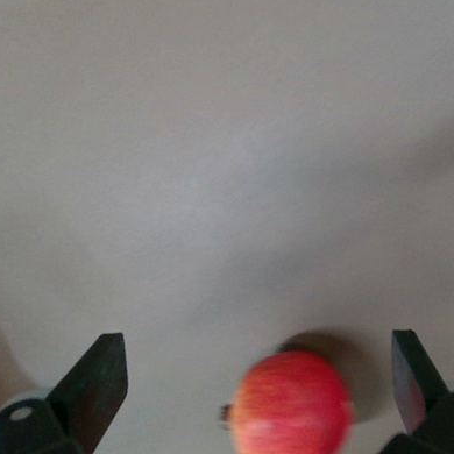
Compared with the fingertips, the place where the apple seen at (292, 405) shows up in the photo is lower.
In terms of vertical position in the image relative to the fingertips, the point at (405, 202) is further up.
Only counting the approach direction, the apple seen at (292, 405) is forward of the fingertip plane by 9.0 centimeters.
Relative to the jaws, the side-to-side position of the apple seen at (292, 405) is 1.4 centimeters to the right.
